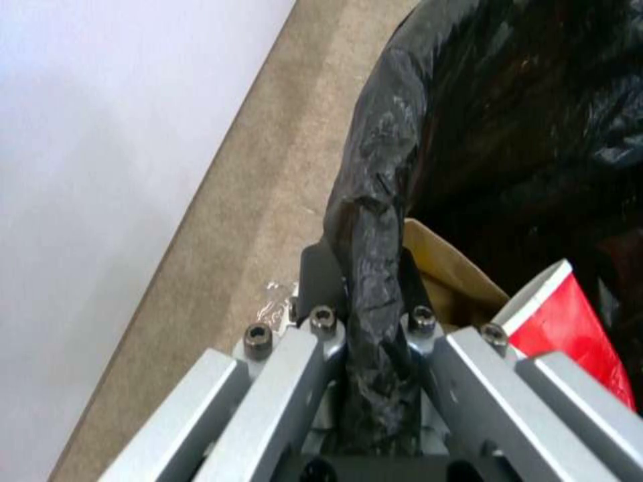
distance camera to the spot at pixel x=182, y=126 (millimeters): 563
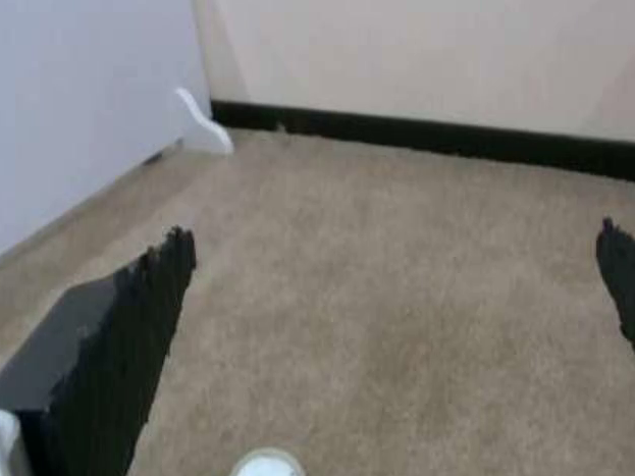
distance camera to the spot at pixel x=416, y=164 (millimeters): 966
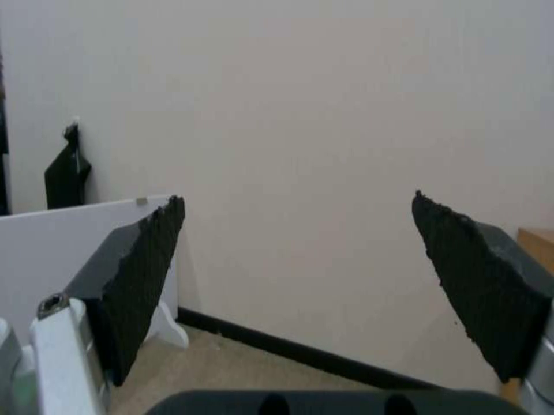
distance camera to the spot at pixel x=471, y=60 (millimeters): 693
